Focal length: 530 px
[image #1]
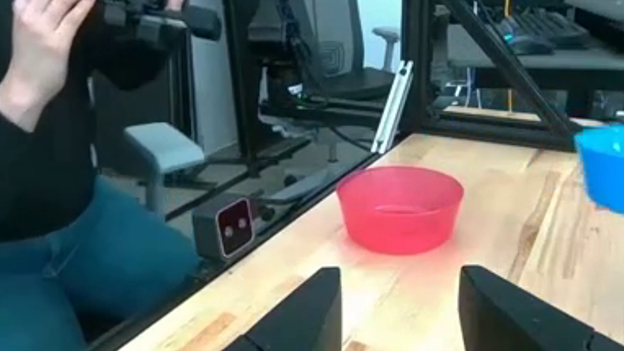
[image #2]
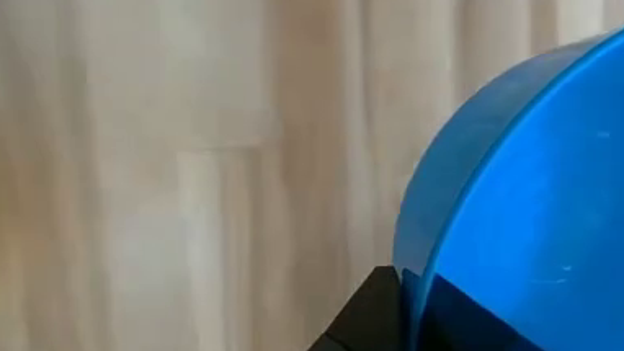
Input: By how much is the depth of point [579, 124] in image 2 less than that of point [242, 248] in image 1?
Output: 346 mm.
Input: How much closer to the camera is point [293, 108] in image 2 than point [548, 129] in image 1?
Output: 471 mm.
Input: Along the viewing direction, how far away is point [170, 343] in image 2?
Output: Approximately 260 mm.
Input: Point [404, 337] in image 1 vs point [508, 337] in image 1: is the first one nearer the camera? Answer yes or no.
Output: No.
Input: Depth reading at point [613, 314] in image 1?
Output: Approximately 373 mm.
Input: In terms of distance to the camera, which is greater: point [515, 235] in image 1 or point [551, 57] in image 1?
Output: Point [551, 57] in image 1.
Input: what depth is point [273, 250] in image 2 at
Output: Approximately 263 mm.
